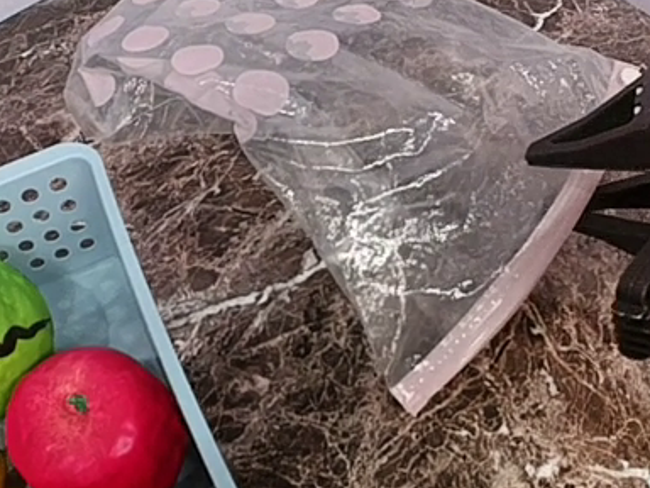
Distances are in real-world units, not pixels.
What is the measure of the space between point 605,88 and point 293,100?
24.5 centimetres

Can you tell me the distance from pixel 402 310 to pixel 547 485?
0.389 ft

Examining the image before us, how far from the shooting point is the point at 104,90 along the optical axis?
38.7cm

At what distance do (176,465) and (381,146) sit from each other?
0.235 m

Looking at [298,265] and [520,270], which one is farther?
[298,265]

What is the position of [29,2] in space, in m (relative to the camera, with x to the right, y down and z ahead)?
(-0.284, -0.229, 0.474)

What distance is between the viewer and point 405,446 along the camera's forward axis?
26.4cm

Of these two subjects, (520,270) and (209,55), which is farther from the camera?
(209,55)

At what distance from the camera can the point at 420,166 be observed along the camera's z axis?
36.1 cm

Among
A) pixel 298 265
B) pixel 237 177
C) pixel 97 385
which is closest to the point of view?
pixel 97 385

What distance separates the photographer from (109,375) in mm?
205

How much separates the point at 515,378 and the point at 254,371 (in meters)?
0.133

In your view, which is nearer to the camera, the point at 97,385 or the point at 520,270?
the point at 97,385

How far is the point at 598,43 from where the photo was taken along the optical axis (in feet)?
1.492

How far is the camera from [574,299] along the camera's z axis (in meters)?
0.312

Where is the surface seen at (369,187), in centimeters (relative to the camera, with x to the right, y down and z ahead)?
(2.7, -3.4, 34.9)

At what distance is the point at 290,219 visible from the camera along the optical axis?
13.11 inches

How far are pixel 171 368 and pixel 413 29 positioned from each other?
352 mm

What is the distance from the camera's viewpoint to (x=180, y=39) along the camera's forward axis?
16.55 inches

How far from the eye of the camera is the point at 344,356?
0.288m

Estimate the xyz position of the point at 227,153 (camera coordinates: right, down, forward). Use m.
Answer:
(-0.061, -0.057, 0.359)

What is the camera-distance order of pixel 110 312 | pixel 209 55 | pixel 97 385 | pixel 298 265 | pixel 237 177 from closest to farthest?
1. pixel 97 385
2. pixel 110 312
3. pixel 298 265
4. pixel 237 177
5. pixel 209 55

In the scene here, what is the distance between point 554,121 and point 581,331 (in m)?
0.166
